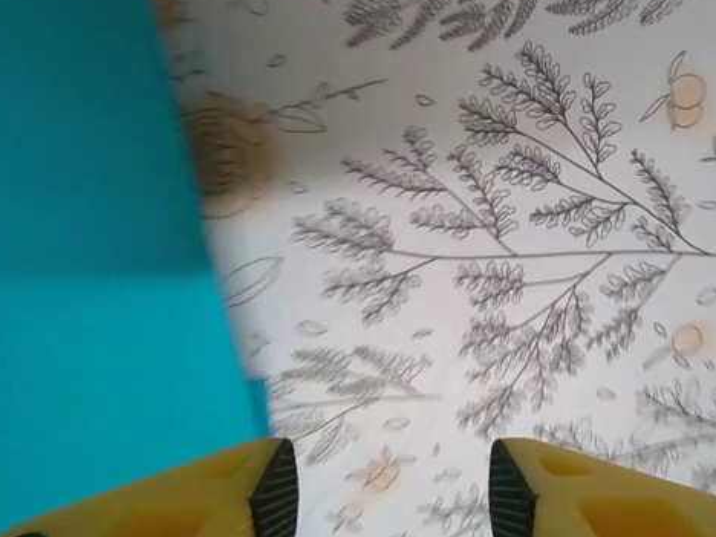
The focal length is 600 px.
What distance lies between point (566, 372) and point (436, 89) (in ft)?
0.28

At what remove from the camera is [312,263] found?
0.499ft

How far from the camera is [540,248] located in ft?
0.51

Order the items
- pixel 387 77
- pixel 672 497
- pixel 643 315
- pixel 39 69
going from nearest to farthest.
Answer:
pixel 672 497, pixel 39 69, pixel 387 77, pixel 643 315

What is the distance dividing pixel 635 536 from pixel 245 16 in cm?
12.5

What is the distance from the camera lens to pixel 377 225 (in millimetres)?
151

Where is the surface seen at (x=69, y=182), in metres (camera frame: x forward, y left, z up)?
(0.128, 0.061, 0.018)

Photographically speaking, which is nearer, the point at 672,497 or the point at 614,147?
the point at 672,497

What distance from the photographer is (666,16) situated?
142 mm

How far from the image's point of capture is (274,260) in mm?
151

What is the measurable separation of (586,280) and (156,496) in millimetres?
125

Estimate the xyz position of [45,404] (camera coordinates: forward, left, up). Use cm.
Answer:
(14.5, 7.4, -3.2)

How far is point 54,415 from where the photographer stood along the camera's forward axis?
146mm

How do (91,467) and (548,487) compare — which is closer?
(548,487)

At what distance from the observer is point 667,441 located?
176 millimetres

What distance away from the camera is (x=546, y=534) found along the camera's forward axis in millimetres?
65

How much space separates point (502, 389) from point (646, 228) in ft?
0.19

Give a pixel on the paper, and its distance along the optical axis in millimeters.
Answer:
[40,262], 134 millimeters
